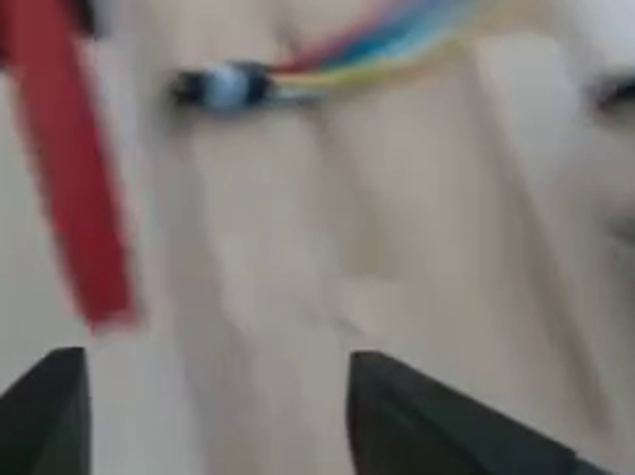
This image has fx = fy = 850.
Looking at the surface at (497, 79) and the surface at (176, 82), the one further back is the surface at (497, 79).
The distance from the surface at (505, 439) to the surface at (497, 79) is 311 millimetres.
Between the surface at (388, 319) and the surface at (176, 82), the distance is 120 millimetres.
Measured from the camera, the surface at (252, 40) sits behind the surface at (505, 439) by 262 millimetres.
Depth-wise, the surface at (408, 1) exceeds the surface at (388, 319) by 73 millimetres.
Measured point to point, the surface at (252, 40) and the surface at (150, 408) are 159 millimetres apart.
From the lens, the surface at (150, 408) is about 266 millimetres away.
